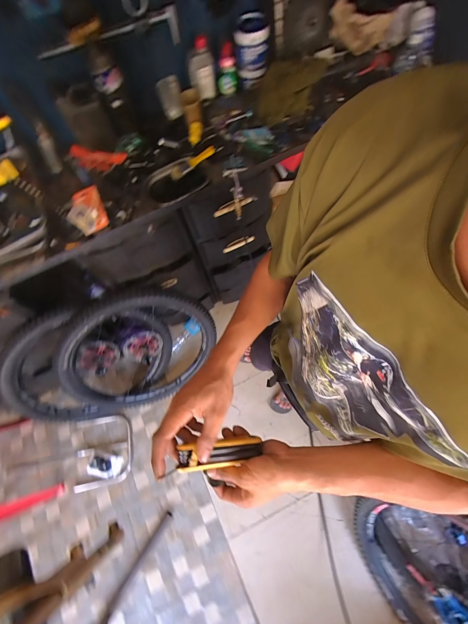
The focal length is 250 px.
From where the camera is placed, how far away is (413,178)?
174mm

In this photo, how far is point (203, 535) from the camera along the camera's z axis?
3.880ft

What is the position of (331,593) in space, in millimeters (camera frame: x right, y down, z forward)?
(430, 1242, 1109)

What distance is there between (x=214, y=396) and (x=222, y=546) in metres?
1.29

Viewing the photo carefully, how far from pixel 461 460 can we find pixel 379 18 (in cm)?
118.2

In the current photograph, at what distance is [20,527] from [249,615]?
116.6 centimetres

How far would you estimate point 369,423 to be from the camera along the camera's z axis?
29.3 centimetres

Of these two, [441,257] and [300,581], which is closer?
[441,257]

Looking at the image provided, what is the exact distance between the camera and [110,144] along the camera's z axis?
0.93 metres

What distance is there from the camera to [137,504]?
1.23 metres

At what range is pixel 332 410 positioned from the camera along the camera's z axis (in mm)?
381

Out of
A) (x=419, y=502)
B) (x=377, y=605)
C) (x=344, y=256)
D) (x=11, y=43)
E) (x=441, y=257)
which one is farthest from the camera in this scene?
(x=377, y=605)

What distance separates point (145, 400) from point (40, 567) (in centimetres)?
88.0

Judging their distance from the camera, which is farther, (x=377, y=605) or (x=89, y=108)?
(x=377, y=605)

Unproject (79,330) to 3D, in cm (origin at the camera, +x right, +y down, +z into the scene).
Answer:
(-55.7, 6.7, 90.9)

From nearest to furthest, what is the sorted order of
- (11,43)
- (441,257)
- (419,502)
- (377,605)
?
(441,257) < (419,502) < (11,43) < (377,605)

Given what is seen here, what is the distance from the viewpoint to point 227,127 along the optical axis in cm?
86.8

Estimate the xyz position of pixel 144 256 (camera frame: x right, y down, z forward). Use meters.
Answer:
(-0.325, -0.199, 0.908)

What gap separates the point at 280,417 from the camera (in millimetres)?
1300

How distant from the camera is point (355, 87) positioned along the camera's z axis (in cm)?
80.9

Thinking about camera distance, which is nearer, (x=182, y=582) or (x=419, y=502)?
(x=419, y=502)

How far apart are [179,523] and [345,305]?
4.761ft

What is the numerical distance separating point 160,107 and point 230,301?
0.94 metres
